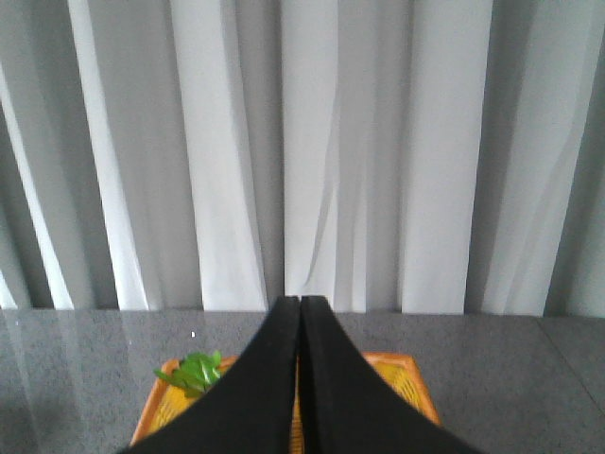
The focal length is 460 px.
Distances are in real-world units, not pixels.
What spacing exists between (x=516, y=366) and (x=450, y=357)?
0.085 meters

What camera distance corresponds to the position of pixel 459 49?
1.845 ft

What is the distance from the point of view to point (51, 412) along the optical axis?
57.1 centimetres

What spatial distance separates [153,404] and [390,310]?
408mm

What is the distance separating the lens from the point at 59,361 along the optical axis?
65.2cm

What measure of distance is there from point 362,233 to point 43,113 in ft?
1.559

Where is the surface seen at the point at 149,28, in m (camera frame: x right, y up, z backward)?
(-0.191, 0.239, -0.600)

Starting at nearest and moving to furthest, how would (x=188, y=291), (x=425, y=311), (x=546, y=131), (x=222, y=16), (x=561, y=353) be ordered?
1. (x=222, y=16)
2. (x=546, y=131)
3. (x=561, y=353)
4. (x=425, y=311)
5. (x=188, y=291)

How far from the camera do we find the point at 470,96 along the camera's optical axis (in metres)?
0.585

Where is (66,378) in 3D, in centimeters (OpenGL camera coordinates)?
(-30.8, -21.6, -62.3)

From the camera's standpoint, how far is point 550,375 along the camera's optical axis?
2.003 feet

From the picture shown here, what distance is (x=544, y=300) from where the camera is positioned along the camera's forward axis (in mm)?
724

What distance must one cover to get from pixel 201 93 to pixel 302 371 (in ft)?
1.834

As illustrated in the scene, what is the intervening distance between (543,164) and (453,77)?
0.563ft

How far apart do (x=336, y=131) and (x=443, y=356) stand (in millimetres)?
339

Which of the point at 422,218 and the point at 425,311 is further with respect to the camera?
the point at 425,311

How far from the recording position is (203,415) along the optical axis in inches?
2.52

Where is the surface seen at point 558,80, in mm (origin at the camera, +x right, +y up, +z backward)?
(316, 165, -574)

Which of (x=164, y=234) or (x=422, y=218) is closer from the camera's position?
(x=422, y=218)

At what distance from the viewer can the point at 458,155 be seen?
0.617 m

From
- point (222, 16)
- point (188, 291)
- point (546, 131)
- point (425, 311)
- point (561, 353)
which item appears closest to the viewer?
point (222, 16)

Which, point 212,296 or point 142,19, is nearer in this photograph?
point 142,19

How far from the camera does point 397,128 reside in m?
0.634
